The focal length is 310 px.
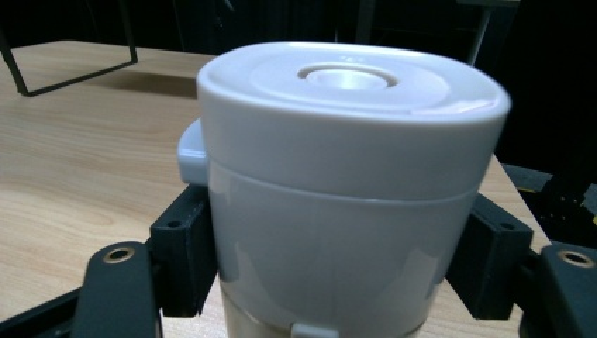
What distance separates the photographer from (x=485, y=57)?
1454 millimetres

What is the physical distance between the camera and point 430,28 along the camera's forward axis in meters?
1.039

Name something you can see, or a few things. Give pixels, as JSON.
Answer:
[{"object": "container", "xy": [344, 175]}]

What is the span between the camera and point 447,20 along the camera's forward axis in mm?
1020

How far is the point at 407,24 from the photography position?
3.413 feet
